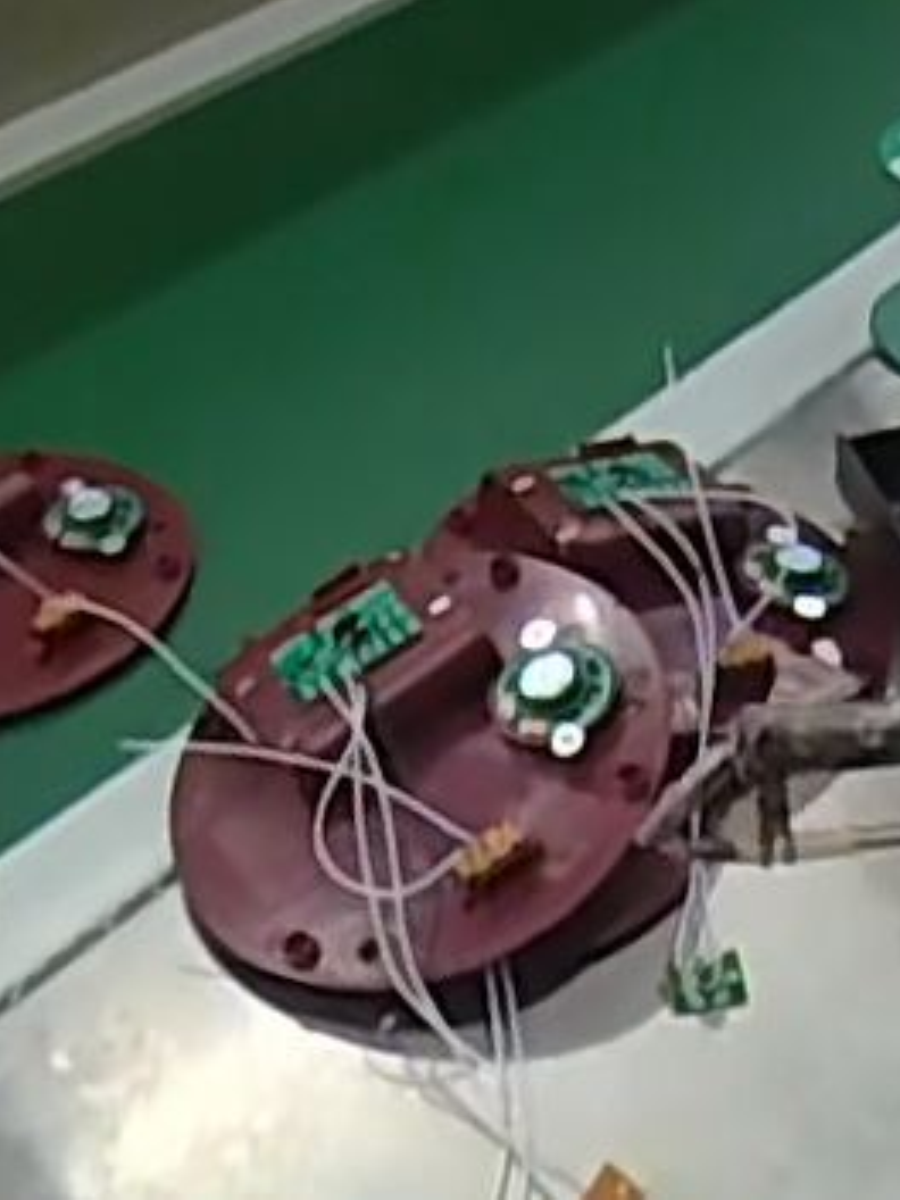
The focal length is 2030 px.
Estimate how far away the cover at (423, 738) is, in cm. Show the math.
Opposite edges: (178, 763), (670, 760)
Actual size ≈ 11.7 cm
Size in the image = √((670 − 178)² + (763 − 760)²) = 492 px
Depth = focal length × actual size / size in the image = 2030 × 11.7 / 492 = 48.3 cm
